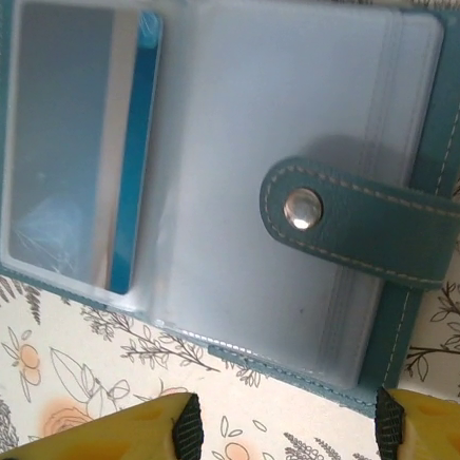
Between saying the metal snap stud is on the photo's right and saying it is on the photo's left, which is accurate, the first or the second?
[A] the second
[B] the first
B
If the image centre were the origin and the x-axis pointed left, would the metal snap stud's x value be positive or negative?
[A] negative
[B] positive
A
